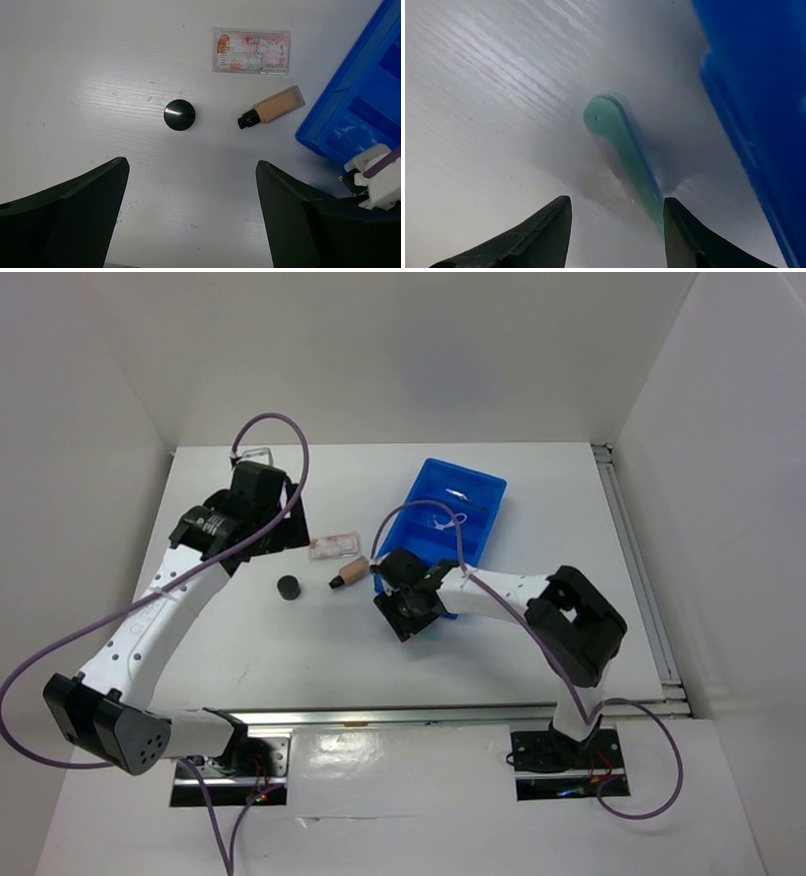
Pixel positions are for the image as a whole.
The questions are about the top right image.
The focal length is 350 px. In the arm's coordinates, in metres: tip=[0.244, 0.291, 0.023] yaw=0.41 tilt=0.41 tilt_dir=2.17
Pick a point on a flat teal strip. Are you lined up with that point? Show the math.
Flat teal strip: at (621, 149)
Spot straight below the gripper: (618, 192)
Error right in the picture ≈ 0.001 m
Error up in the picture ≈ 0.023 m
Picture right, in the arm's axes = (cos(yaw), sin(yaw)) = (cos(0.41), sin(0.41)) = (0.917, 0.399)
Picture up, in the arm's axes = (-sin(yaw), cos(yaw)) = (-0.399, 0.917)
Move = error right × picture right + error up × picture up = 0.001 × (0.917, 0.399) + 0.023 × (-0.399, 0.917) = (-0.008, 0.021) m
Target = tip + move = (0.244, 0.291) + (-0.008, 0.021) = (0.236, 0.312) m
Distance to move = √((-0.008)² + 0.021²) = 0.022 m
Lined up (within 0.02 m)? 0.022 ≥ 0.02, so no
